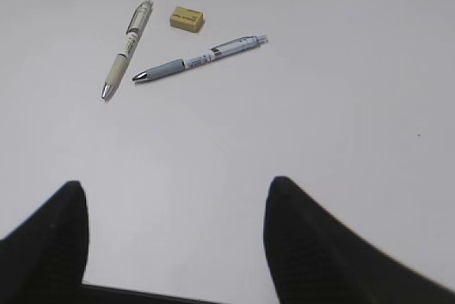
the yellow eraser block located at (x=188, y=19) distance along gripper axis - 35.3 centimeters
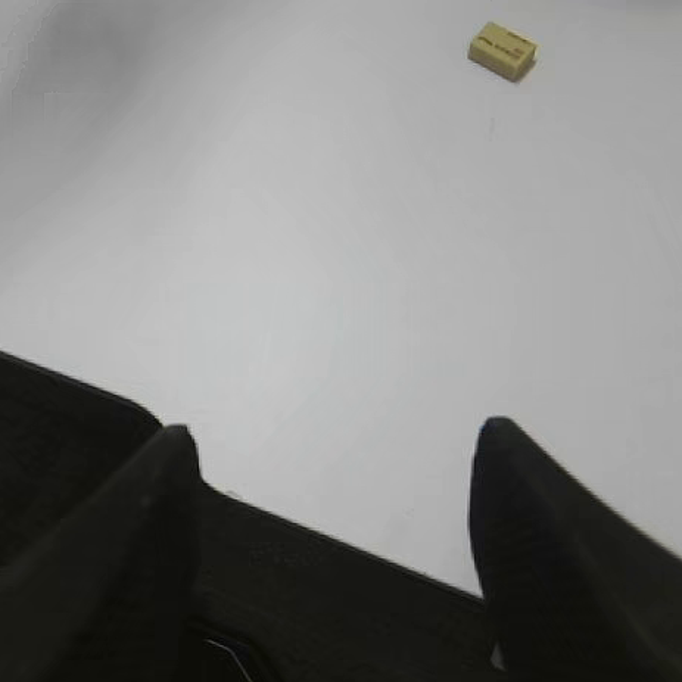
the yellow eraser block located at (x=498, y=50) distance along gripper axis - 32.1 centimeters
